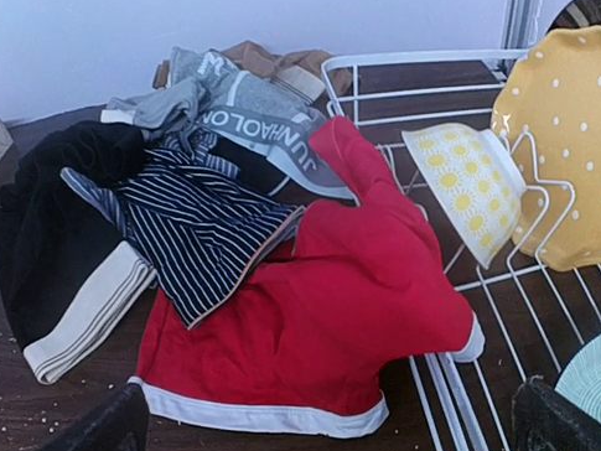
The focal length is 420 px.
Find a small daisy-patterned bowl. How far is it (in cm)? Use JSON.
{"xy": [462, 185], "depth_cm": 25.3}
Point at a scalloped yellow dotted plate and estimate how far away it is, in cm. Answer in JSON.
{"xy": [586, 130], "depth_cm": 28.6}
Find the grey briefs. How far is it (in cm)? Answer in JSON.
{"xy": [247, 117], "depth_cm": 43.2}
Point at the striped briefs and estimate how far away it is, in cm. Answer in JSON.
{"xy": [190, 229], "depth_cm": 33.3}
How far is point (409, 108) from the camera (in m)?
0.49
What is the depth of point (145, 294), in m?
0.34
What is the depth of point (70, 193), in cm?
34.4
